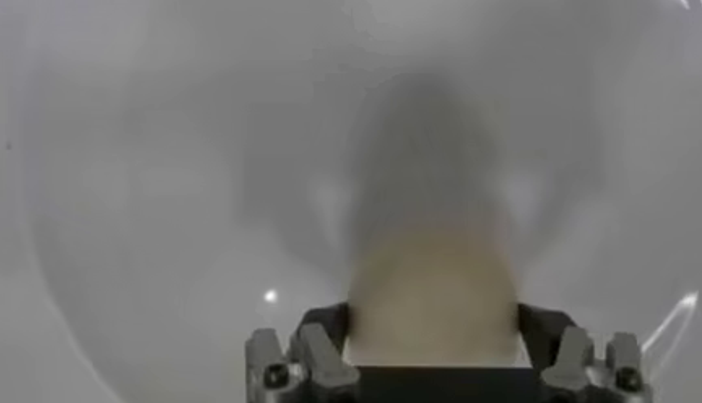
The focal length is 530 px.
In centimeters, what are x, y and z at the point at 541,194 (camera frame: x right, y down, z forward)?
(9.3, -0.4, 25.0)

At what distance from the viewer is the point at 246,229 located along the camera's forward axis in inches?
9.85

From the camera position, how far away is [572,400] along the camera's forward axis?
0.141 m

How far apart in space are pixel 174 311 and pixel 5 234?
0.263 ft

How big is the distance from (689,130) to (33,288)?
0.317 metres

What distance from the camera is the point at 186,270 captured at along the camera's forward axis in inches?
9.91

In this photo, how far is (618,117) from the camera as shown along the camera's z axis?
248 millimetres

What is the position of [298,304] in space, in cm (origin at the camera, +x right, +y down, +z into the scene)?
(-2.4, 4.9, 26.0)

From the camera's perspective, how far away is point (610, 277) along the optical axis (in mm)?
253

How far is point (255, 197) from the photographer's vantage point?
0.249 meters

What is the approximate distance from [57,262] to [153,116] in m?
0.078

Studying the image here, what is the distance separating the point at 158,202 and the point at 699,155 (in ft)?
0.852

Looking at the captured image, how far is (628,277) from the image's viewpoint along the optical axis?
0.830ft

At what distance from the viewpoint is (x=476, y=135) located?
24.5cm

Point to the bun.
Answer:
[434, 288]
